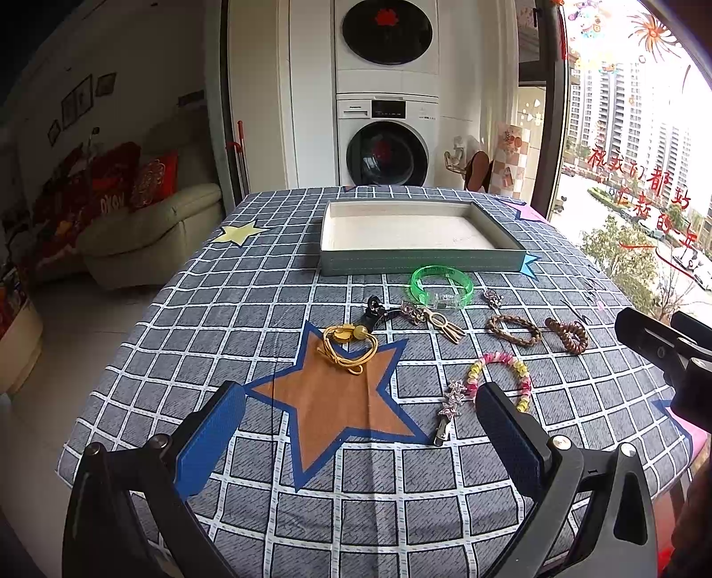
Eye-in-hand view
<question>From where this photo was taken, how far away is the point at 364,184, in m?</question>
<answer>1.523 m.</answer>
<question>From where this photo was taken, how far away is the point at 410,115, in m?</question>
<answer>1.281 m.</answer>
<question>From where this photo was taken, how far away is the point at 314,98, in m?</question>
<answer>1.233 m.</answer>
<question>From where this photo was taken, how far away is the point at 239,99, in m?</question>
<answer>0.968 m.</answer>
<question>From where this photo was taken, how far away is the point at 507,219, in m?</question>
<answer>0.514 m.</answer>
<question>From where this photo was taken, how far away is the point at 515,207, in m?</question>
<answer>0.597 m.</answer>
